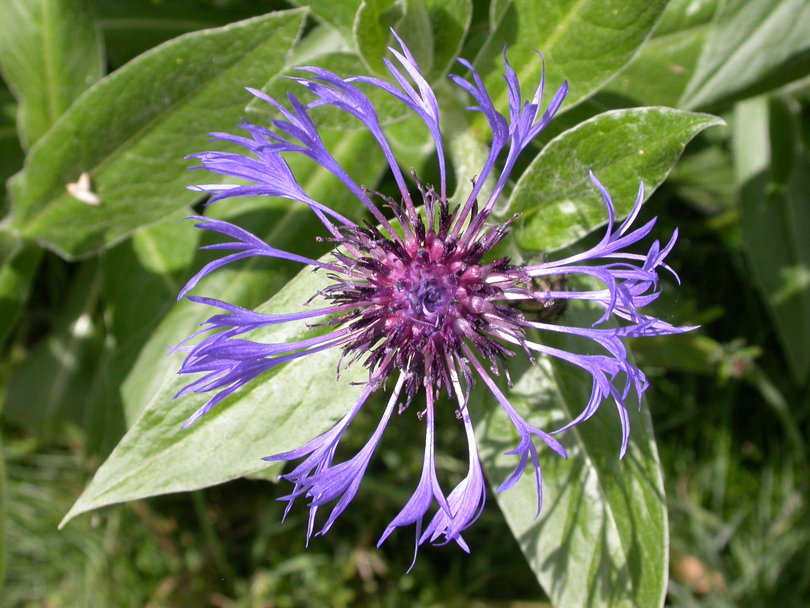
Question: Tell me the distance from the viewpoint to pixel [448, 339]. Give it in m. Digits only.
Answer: 0.116

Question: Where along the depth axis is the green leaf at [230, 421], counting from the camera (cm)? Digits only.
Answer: 12.2

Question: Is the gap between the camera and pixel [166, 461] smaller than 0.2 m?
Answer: Yes

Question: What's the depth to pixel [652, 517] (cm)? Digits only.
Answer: 12.3

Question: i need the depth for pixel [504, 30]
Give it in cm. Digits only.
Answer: 12.5

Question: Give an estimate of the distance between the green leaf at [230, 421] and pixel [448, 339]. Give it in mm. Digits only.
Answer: 27

